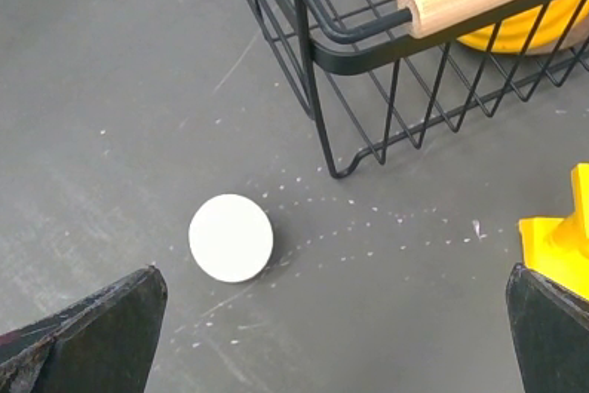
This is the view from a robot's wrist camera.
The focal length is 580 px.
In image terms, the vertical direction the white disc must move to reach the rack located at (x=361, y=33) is up.
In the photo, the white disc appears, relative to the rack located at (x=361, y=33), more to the left.
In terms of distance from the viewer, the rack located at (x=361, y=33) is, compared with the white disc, closer.
